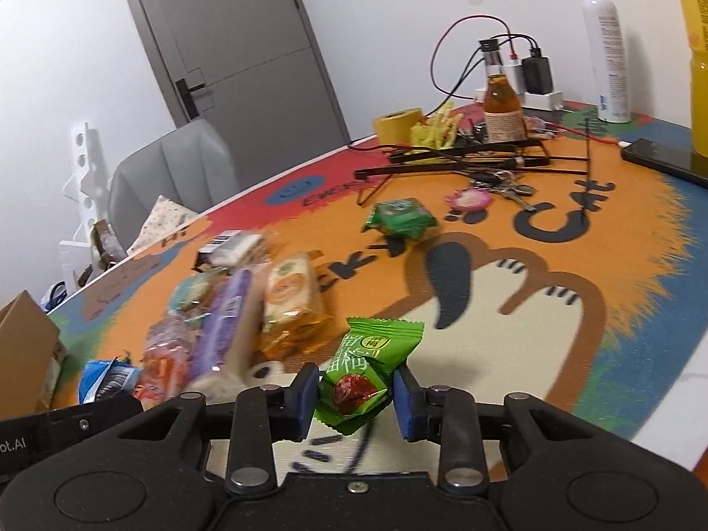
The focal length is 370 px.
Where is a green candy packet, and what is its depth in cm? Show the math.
Pixel: (369, 366)
Edges: (333, 429), (388, 319)
Size in pixels = sqrt((388 - 333)**2 + (429 - 319)**2) = 123 px
True size ~ 4.9 cm
Distance = focal length * true size / size in pixels = 370 * 4.9 / 123 = 14.7 cm
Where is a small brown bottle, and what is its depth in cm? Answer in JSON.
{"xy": [501, 102], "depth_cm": 38.5}
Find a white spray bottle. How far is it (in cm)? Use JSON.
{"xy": [607, 55], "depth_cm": 36.2}
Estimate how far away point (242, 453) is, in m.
0.064
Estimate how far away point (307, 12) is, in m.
1.598
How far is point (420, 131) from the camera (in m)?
0.448
